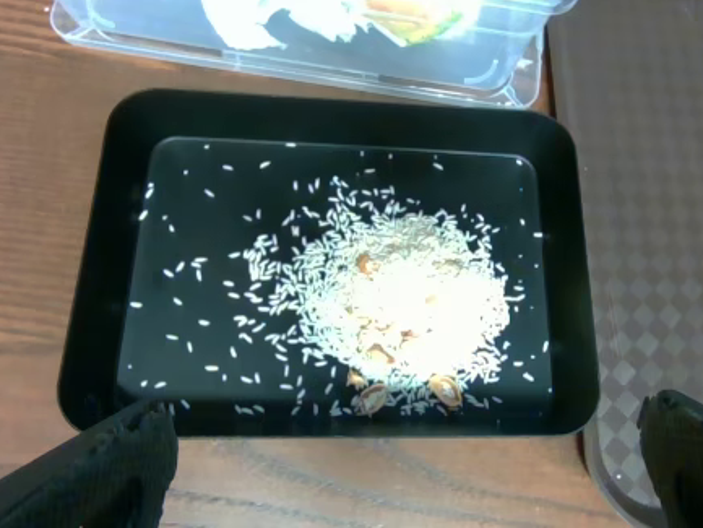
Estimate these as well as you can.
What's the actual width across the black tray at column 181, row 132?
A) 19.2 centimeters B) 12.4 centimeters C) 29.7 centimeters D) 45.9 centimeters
A) 19.2 centimeters
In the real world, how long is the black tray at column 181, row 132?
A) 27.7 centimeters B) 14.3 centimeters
A) 27.7 centimeters
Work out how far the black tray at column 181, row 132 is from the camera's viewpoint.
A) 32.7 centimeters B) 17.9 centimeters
A) 32.7 centimeters
